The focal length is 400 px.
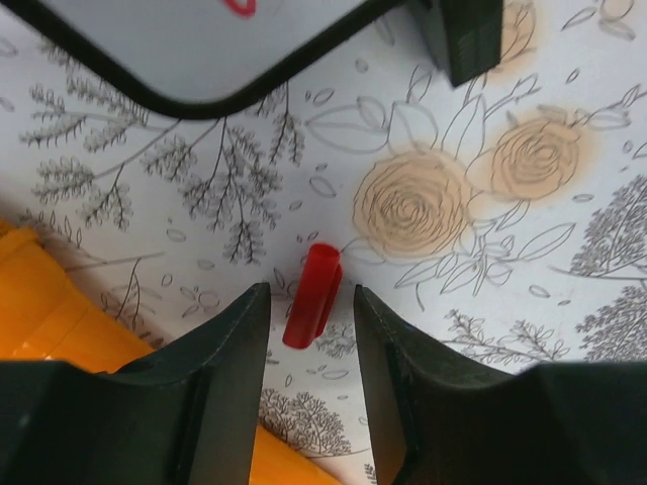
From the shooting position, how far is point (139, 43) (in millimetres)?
82

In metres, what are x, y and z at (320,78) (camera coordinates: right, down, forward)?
(0.002, -0.050, 0.118)

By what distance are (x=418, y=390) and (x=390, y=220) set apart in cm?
8.7

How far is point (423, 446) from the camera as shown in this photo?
6.0 cm

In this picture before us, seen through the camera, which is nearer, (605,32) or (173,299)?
(605,32)

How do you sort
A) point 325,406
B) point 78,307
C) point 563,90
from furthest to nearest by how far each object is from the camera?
point 325,406
point 78,307
point 563,90

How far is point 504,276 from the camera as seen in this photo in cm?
14.4

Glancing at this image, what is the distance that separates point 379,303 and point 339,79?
2.71 inches

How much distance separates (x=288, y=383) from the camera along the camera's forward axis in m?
0.175

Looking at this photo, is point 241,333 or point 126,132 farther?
point 126,132

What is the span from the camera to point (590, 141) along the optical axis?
12.1cm

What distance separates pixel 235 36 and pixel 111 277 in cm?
11.0

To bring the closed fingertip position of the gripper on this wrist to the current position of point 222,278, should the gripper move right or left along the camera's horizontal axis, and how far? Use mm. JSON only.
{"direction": "left", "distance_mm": 34}

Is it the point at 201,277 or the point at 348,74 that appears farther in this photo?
the point at 201,277

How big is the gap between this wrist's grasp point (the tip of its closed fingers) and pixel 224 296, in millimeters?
35

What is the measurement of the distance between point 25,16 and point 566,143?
0.140m

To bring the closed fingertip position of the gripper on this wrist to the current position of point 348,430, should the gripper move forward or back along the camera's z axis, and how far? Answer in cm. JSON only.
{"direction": "forward", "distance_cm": 3.7}

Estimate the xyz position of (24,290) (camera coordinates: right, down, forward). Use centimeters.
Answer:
(-9.3, 1.4, 12.5)

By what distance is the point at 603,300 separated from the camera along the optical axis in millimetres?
145

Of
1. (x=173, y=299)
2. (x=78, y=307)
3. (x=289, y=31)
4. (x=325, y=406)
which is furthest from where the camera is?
(x=325, y=406)

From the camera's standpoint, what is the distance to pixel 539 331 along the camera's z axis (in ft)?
0.505

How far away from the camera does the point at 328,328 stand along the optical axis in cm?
16.0

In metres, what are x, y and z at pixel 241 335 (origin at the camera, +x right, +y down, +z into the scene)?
(-0.018, 0.022, 0.098)

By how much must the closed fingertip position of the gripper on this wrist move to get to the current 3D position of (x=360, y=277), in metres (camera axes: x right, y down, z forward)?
(0.018, -0.006, -0.002)

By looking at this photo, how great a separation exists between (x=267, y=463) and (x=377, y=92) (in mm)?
151

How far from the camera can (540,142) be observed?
122 mm

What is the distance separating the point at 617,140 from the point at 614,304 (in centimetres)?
6.3
